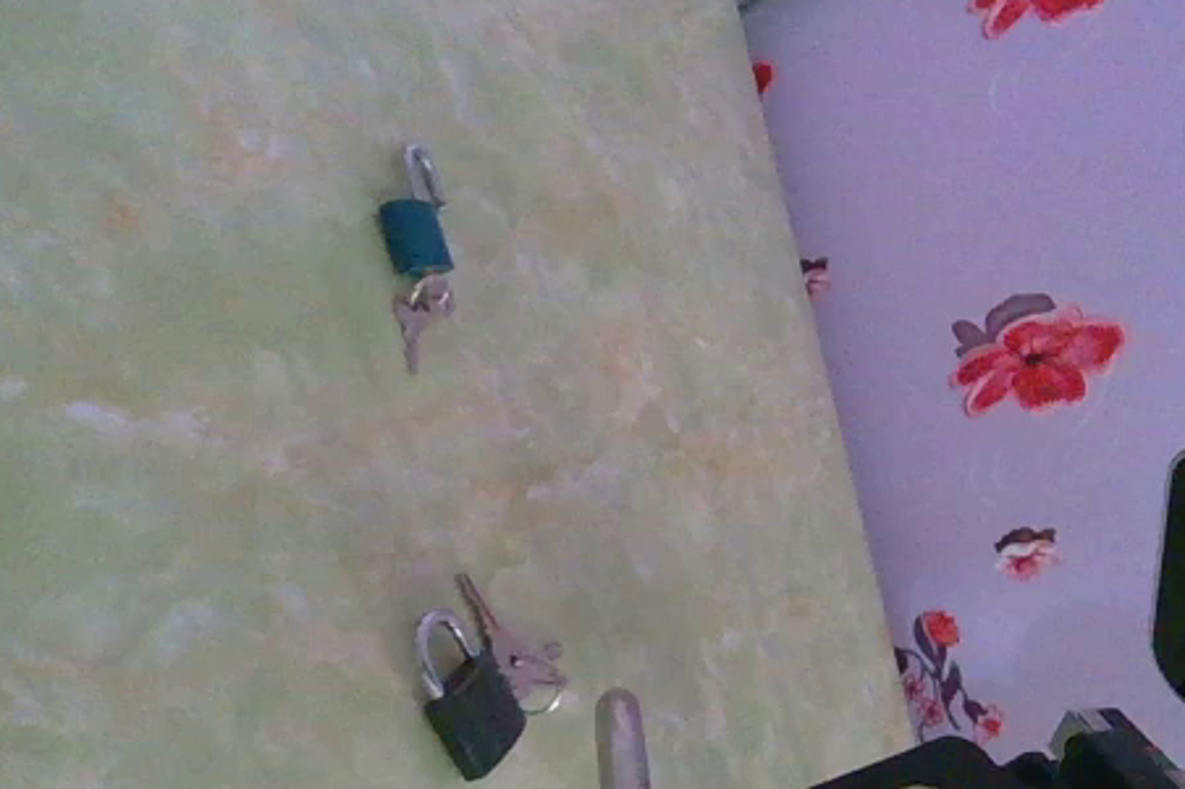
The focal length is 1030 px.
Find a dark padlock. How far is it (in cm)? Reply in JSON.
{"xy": [475, 716], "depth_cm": 31.9}
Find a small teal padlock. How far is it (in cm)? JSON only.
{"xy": [412, 229], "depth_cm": 35.6}
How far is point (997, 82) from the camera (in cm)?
74.4
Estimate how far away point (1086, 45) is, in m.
0.71
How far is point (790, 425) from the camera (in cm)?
65.6
